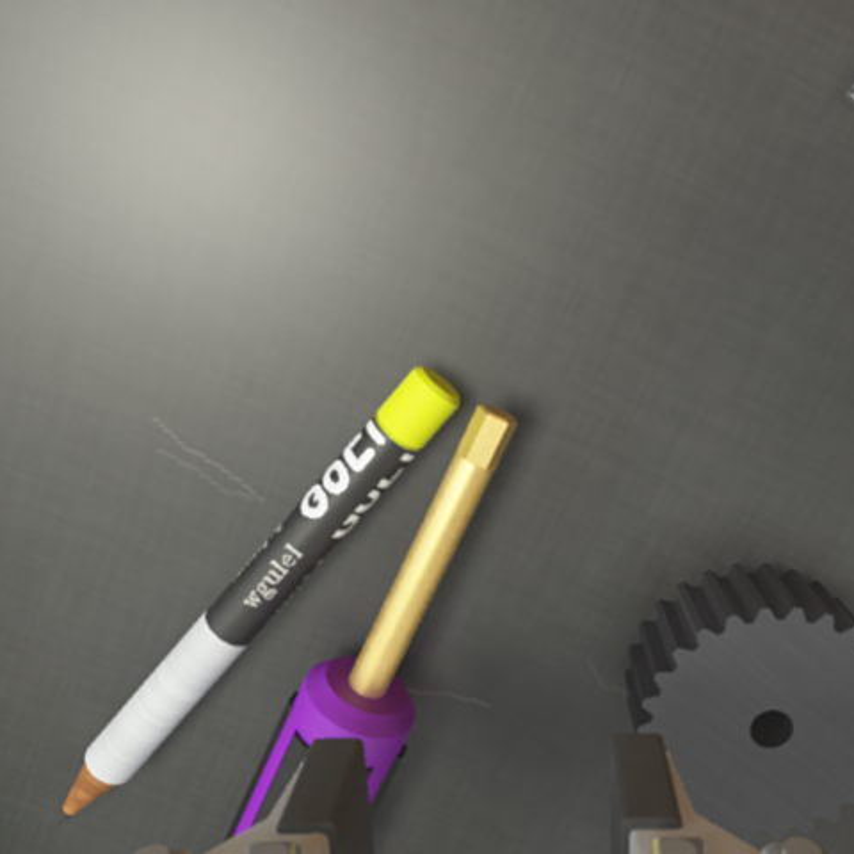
In gripper terms, how much left/right and up/down until the tool tip points at the gear? No need to be exact.
Answer:
2 inches right, 0 inches up
Hey, is the hand aimed at the marker to within about 1 inch? (Y/N)
Answer:
N
In the gripper's frame of reference, is the spot at <226, 378> up or down from the jaws' axis, and how much? No need to be exact.
Answer:
2 inches up
How far away from the fingertips is the spot at <54, 595>? No need to be exact.
Answer:
Approx. 4 inches
How long is a straight line from the fingertips to the spot at <45, 319>? No need to be exact.
Answer:
Approx. 5 inches
